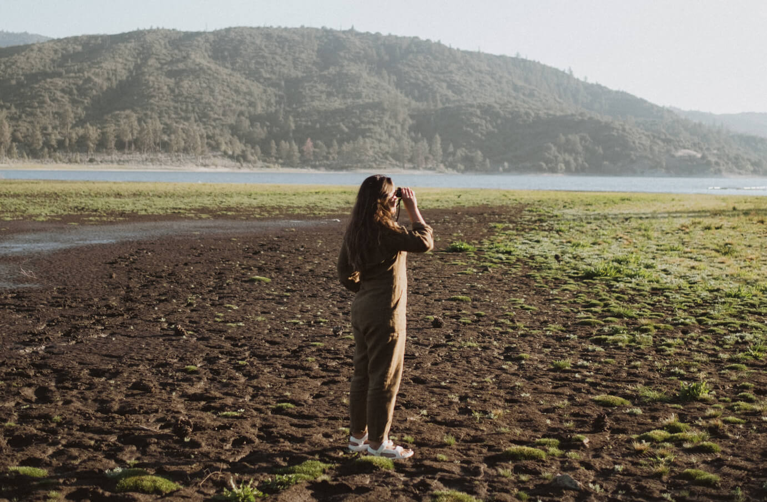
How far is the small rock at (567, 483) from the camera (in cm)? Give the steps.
Opposite edges: (552, 481), (582, 487)
Physical span ≈ 21.4 cm
Apparent span = √((582 - 552)² + (487 - 481)²) = 31 px
Focal length ≈ 680 px
Distance from the camera = focal length · physical span / apparent span = 680 · 21.4 / 31 = 469.4 cm
